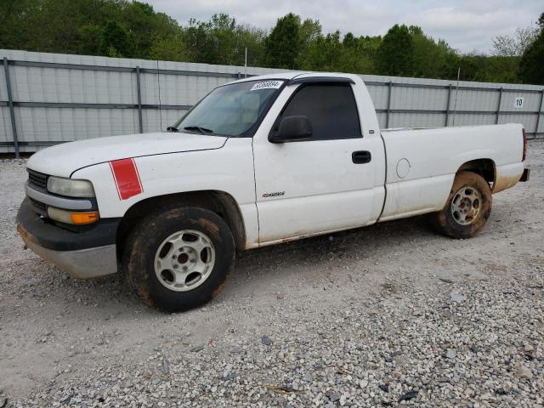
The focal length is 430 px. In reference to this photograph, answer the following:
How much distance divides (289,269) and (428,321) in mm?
1491

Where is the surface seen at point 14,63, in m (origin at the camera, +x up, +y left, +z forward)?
(3.61, 6.60, 10.93)

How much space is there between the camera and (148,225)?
309 cm

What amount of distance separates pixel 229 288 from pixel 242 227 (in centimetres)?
68

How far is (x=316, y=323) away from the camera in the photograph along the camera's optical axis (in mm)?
3191

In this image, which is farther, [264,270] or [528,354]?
[264,270]

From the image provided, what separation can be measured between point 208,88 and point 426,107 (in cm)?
948

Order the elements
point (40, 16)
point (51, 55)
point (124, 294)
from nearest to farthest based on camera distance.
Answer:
point (124, 294) < point (51, 55) < point (40, 16)

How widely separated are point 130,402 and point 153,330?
799mm

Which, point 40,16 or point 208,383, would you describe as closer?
point 208,383

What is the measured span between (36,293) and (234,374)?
211cm

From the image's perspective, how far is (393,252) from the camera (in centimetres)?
475

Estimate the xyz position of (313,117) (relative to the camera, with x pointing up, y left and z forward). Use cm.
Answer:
(79, -38, 388)

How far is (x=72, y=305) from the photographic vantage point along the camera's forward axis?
11.5 ft

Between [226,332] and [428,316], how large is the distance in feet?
5.05

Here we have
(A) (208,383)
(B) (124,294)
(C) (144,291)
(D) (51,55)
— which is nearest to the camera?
(A) (208,383)

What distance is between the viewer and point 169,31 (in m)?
50.3

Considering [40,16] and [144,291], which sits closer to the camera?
[144,291]

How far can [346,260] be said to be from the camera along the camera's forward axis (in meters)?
4.51

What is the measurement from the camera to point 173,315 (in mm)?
3314

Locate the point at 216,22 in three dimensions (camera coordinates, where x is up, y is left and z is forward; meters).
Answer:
(21.65, 6.64, 50.81)

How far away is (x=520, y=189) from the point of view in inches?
330

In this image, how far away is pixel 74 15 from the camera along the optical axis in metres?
45.7
